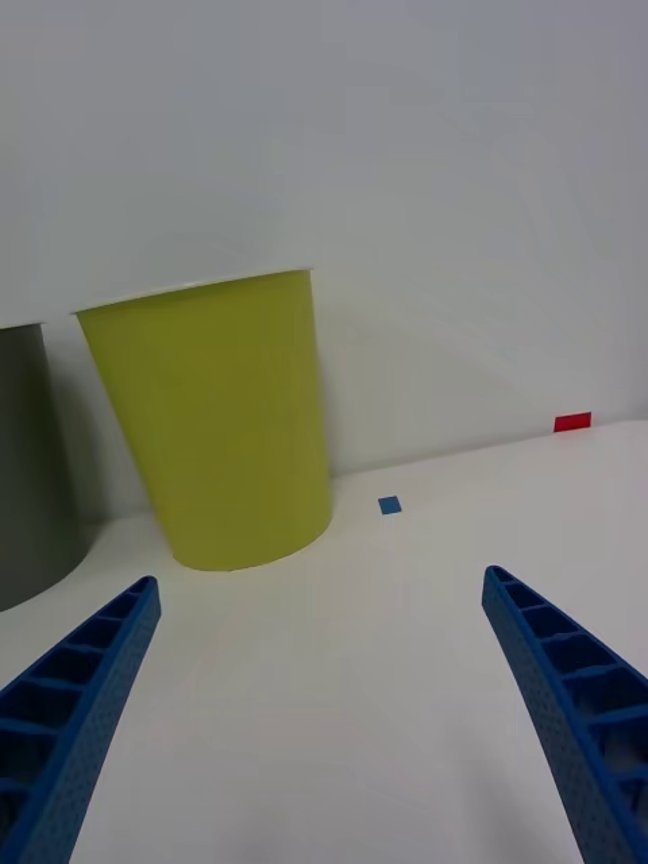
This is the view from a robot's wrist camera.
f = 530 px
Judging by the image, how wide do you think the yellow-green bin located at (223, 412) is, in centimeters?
16.7
